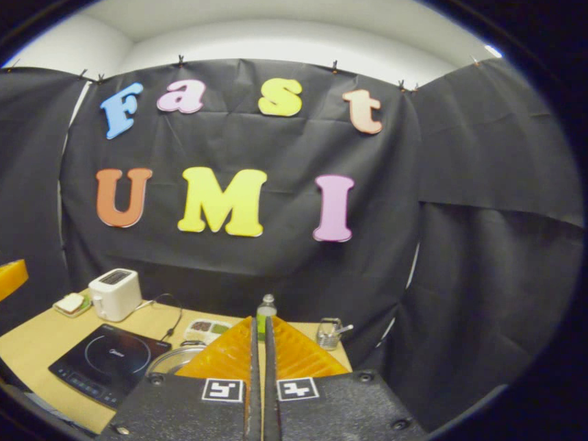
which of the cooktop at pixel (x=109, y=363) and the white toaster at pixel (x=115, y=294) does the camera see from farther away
The white toaster.
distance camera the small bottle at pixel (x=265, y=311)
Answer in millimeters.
Around 628 mm.
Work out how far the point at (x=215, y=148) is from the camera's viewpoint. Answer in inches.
Around 33.3 in.
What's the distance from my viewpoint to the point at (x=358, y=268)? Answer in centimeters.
Around 94.9 cm.
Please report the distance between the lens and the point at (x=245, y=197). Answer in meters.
Around 0.871 m.
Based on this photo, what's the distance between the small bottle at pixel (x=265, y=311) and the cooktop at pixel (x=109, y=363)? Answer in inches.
Around 20.1 in.
